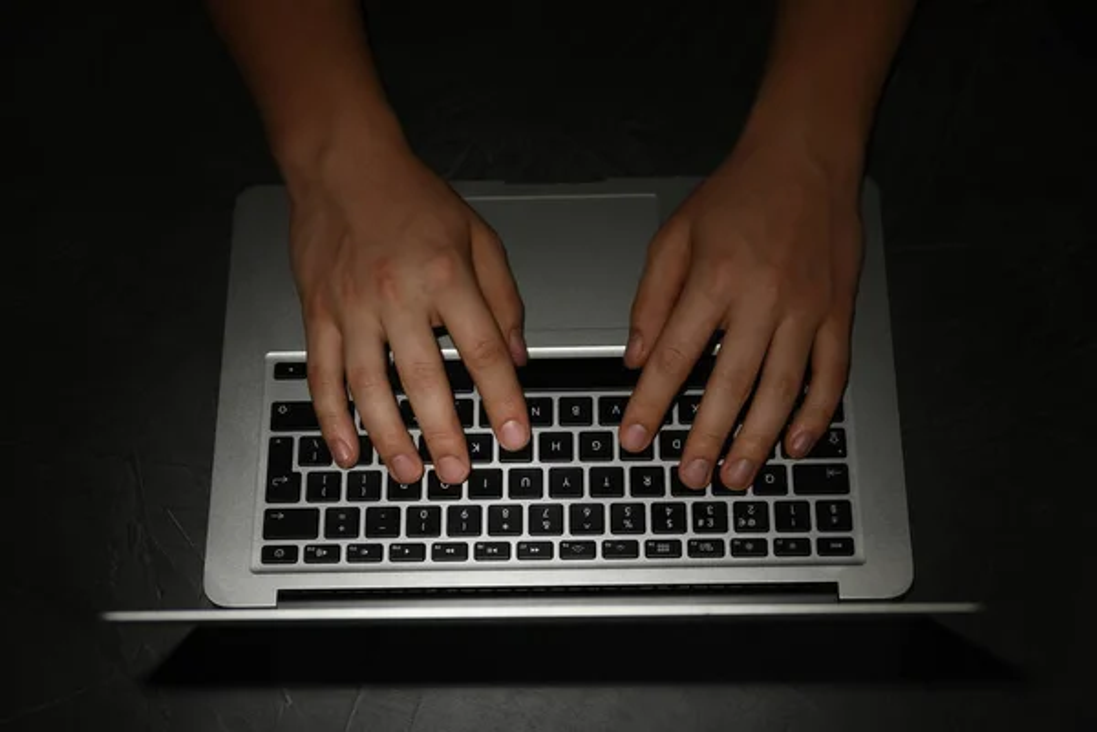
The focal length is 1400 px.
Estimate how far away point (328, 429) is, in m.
0.65
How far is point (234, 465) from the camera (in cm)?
66.3
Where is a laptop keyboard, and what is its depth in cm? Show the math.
Pixel: (543, 489)
Edge pixels: (264, 484), (851, 495)
Apparent size = √((851 - 264)² + (495 - 484)²) = 587 px
Actual size ≈ 27.1 cm
Depth = focal length × actual size / apparent size = 1400 × 27.1 / 587 = 64.6 cm
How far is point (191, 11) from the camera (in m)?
0.75
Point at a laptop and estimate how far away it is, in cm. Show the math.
Pixel: (567, 465)
Edge pixels: (216, 451), (896, 473)
Apparent size = √((896 - 216)² + (473 - 451)²) = 680 px
Actual size ≈ 31.4 cm
Depth = focal length × actual size / apparent size = 1400 × 31.4 / 680 = 64.6 cm
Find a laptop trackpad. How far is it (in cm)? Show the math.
Pixel: (575, 260)
Edge pixels: (520, 196), (628, 326)
Apparent size = √((628 - 520)² + (326 - 196)²) = 169 px
Actual size ≈ 8.4 cm
Depth = focal length × actual size / apparent size = 1400 × 8.4 / 169 = 69.6 cm
